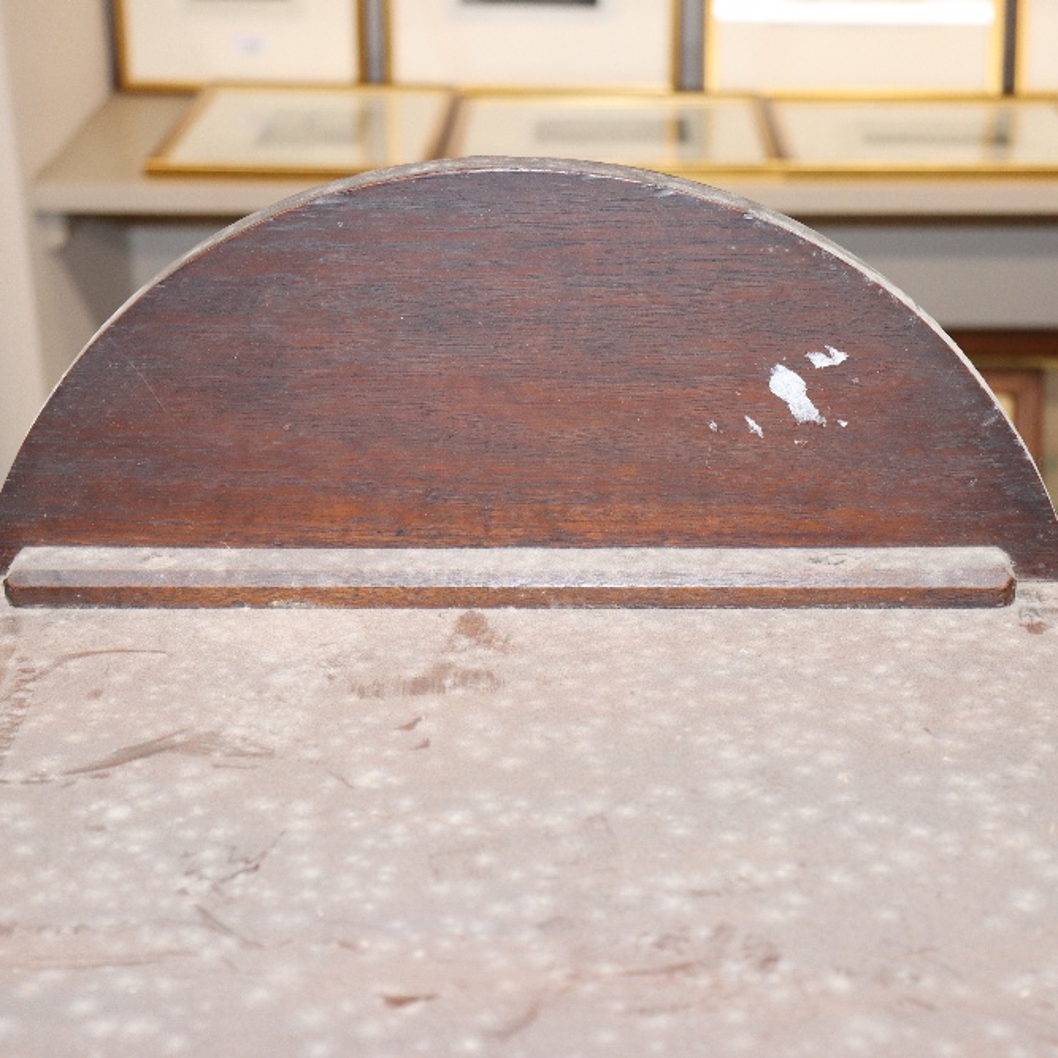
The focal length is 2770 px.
**Need to know how long the wooden plinth edge is before moving on. Reply in plain English.**
At its longest, the wooden plinth edge measures roughly 33.6 cm.

**Checking: how far is the wooden plinth edge from my camera right now? Reply in plain English.**
The camera is separated from the wooden plinth edge by 92.3 cm.

**Tell me how far into the scene the semicircular wooden panel sits, measured from the camera. Reply in plain English.**
The camera's distance to the semicircular wooden panel comes out to 91.5 cm.

